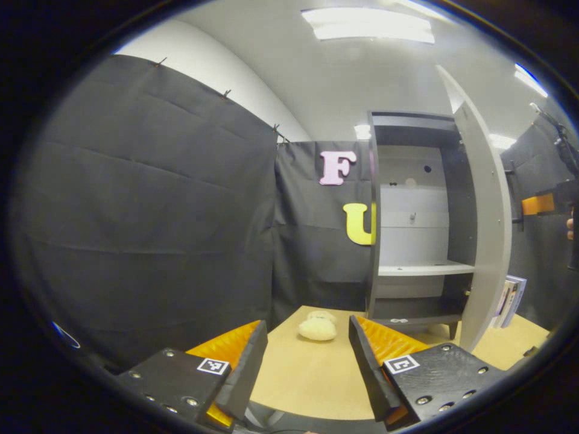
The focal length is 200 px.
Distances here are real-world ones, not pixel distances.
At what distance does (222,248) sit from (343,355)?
83.1 cm

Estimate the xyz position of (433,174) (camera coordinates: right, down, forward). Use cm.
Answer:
(71.6, -24.5, 74.2)

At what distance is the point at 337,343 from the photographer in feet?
1.864

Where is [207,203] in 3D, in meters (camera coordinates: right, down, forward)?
(-0.426, -0.080, 0.938)

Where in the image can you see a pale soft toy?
(317,327)

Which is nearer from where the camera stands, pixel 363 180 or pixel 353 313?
pixel 353 313

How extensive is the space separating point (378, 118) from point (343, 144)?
2.767ft

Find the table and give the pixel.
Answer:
(308, 380)

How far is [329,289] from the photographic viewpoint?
1189mm

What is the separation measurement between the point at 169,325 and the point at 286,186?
4.237ft

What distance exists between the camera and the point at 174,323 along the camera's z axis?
2.156 feet

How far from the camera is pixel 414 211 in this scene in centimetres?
76.3

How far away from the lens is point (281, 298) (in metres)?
1.296

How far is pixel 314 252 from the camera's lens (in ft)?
4.196

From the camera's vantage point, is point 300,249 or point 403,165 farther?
point 300,249

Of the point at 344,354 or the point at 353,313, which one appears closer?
the point at 344,354

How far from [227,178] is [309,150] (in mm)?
787

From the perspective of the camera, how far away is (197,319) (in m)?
0.778

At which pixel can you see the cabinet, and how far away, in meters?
(417, 223), 0.752 meters

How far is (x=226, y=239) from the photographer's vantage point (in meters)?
1.037
